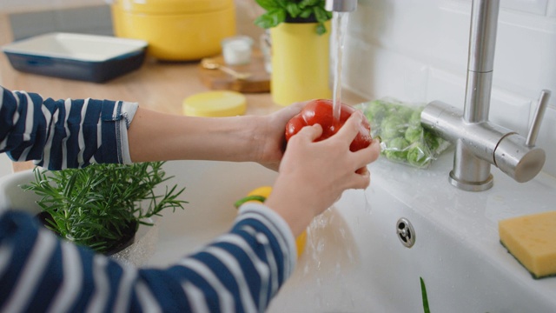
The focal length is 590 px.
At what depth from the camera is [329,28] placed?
44.9 inches

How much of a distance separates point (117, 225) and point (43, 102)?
0.18 metres

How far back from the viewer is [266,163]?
31.3 inches

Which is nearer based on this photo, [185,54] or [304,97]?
[304,97]

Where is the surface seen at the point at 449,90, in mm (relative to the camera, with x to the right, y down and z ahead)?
(275, -105, 939)

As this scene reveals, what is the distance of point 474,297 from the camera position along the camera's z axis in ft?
2.26

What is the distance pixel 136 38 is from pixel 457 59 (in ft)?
2.80

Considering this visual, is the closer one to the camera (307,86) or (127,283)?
(127,283)

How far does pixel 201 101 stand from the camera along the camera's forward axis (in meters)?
1.14

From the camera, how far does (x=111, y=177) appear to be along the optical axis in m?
0.76

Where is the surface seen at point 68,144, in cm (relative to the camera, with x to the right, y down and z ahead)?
(-26, -1, 72)

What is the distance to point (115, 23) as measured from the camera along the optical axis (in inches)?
62.1

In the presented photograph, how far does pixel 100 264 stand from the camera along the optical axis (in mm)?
423

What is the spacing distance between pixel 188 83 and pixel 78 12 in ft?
2.45

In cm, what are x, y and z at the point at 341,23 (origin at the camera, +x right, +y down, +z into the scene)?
(8, -17, 75)

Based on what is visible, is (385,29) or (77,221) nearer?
(77,221)

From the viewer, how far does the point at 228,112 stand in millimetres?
1102

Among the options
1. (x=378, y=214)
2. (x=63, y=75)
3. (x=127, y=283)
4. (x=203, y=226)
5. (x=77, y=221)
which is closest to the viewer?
(x=127, y=283)

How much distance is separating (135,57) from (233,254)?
1.04m

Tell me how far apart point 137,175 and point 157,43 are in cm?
75

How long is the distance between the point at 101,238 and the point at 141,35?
0.82 metres

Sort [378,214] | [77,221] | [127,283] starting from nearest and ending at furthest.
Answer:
1. [127,283]
2. [77,221]
3. [378,214]

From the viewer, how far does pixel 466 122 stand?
0.76m
